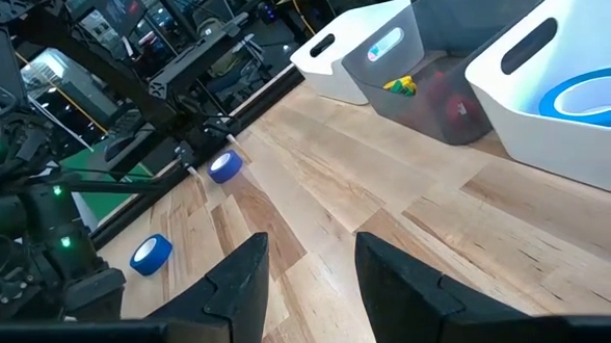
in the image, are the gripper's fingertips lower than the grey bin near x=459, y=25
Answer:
Yes.
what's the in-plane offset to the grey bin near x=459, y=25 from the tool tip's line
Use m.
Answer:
That's 0.197m right and 0.097m up.
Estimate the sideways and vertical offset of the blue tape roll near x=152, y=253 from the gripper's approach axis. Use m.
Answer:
Move the gripper 0.206m left and 0.208m down.
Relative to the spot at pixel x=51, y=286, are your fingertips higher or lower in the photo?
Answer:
In the photo, the fingertips appear higher than the spot at pixel x=51, y=286.
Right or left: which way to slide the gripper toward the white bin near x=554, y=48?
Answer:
Going by the photo, right.
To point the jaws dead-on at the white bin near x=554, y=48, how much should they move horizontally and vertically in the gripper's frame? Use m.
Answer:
You'd move 0.203m right and 0.067m up.
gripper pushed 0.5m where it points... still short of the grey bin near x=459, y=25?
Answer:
No
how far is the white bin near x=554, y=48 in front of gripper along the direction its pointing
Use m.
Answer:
0.188m in the pointing direction.
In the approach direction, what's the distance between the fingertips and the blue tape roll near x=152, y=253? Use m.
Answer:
0.331m along the approach axis.
